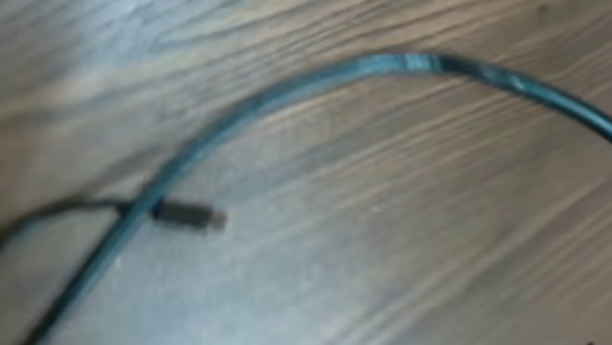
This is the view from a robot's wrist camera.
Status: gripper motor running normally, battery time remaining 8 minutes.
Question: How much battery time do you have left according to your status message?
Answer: 8 minutes

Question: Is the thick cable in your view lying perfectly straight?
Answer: No, it curves in an arc.

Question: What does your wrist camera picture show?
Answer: A thick dark cable arches across a wood-grain surface, crossing over a thinner black cable that ends in a small plug.

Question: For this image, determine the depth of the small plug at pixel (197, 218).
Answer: Roughly 29.3 centimeters

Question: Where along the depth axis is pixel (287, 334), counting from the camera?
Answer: Roughly 32.3 centimeters

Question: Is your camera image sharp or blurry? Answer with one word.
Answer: Blurry

